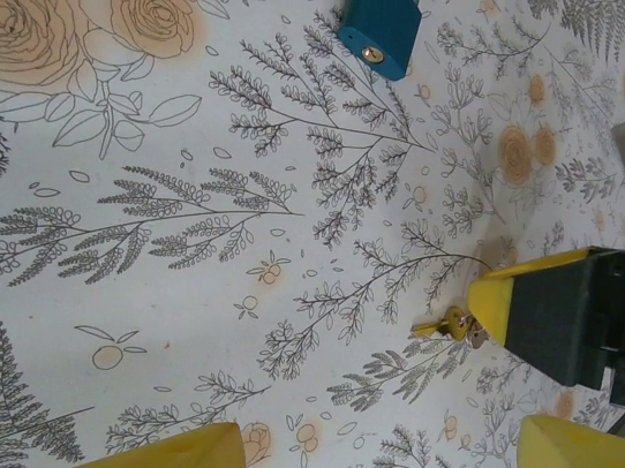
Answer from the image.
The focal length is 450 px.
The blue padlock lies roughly 18 centimetres from the fingertips.
